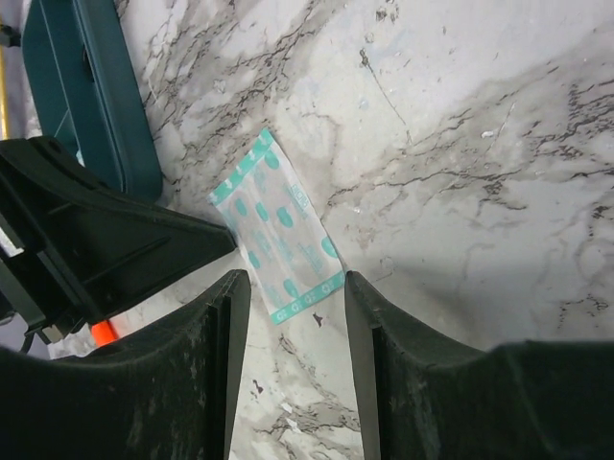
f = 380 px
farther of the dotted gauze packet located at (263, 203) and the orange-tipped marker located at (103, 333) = orange-tipped marker
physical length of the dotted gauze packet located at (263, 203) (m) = 0.09
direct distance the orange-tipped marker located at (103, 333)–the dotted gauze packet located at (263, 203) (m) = 0.29
